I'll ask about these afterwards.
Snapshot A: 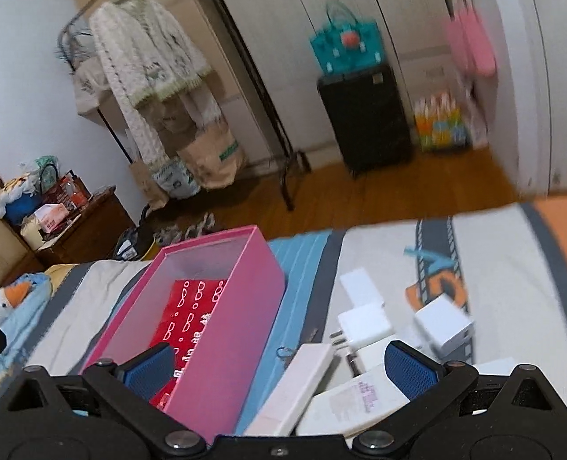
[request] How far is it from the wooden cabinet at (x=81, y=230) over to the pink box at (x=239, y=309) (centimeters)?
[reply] 117.4 cm
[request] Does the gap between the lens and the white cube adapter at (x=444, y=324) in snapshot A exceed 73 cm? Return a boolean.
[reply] false
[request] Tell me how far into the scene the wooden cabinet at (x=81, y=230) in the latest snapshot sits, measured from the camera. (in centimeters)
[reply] 122.3 cm
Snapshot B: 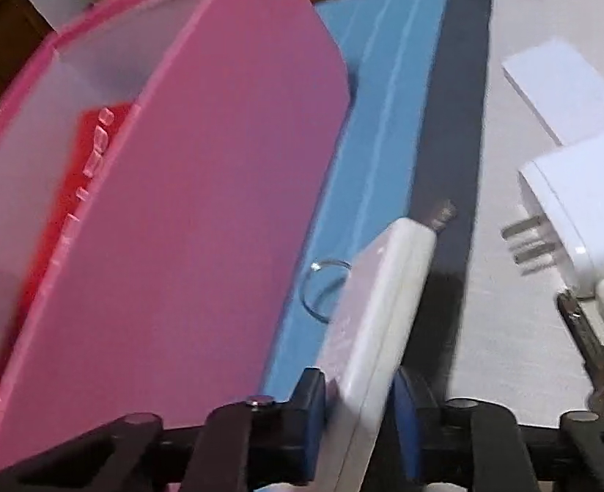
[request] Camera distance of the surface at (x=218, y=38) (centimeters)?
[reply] 21.3 cm
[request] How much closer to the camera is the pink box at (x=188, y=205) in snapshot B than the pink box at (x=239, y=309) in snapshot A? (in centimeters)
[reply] 19.1 cm
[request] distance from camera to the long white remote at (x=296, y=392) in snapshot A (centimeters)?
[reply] 31.1 cm
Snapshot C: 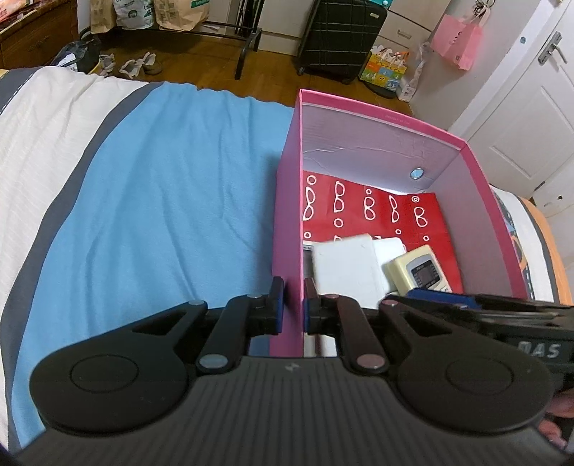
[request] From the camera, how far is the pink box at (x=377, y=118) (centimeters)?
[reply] 24.3 cm
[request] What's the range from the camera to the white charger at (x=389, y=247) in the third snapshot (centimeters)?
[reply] 23.8 cm
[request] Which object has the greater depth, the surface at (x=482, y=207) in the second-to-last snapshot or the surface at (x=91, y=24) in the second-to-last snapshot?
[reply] the surface at (x=91, y=24) in the second-to-last snapshot
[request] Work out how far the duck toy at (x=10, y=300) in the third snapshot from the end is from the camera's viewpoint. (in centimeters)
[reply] 78.9 cm
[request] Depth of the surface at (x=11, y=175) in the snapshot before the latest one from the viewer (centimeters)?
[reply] 34.2 cm
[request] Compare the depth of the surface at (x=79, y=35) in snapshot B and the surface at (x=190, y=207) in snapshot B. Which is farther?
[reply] the surface at (x=79, y=35) in snapshot B
